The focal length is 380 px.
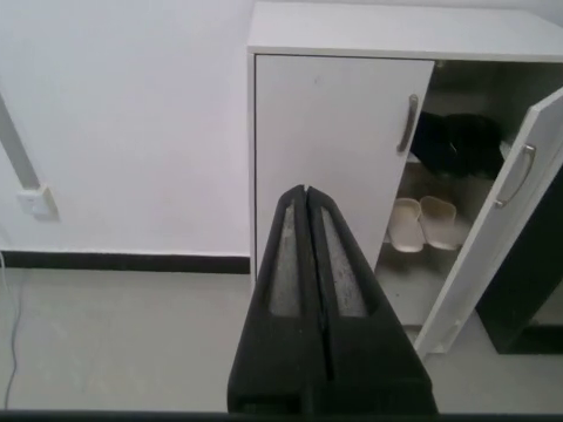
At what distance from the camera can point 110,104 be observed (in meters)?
0.781

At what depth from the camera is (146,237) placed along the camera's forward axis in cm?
101.8

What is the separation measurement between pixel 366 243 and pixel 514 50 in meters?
0.354

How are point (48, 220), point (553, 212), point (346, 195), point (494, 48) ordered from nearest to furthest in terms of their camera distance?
1. point (494, 48)
2. point (346, 195)
3. point (553, 212)
4. point (48, 220)

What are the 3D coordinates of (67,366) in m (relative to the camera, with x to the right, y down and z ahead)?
(-0.501, 0.364, 0.884)

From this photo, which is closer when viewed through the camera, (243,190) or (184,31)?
(184,31)

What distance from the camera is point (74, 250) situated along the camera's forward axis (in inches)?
41.01

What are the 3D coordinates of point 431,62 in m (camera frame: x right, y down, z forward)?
(0.186, -0.185, 0.485)

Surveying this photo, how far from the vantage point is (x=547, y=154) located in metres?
0.554

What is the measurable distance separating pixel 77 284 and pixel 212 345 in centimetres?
42.8

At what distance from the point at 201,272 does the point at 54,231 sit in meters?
0.399

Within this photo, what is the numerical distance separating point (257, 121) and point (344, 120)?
11.8 cm

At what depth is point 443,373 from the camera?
3.043ft

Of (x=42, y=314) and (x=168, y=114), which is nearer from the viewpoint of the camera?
(x=168, y=114)

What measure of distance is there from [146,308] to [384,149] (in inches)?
29.80

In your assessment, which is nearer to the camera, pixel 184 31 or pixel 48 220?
pixel 184 31

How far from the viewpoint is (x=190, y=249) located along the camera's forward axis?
3.436ft

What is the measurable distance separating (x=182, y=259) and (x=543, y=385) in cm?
95.5

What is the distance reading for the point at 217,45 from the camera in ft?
2.345

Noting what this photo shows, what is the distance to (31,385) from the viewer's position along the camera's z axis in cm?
84.9

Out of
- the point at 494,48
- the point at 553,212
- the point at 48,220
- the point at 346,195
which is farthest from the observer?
the point at 48,220

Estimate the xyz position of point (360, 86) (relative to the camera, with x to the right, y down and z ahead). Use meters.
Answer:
(0.102, -0.161, 0.501)

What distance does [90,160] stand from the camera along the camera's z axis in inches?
33.96
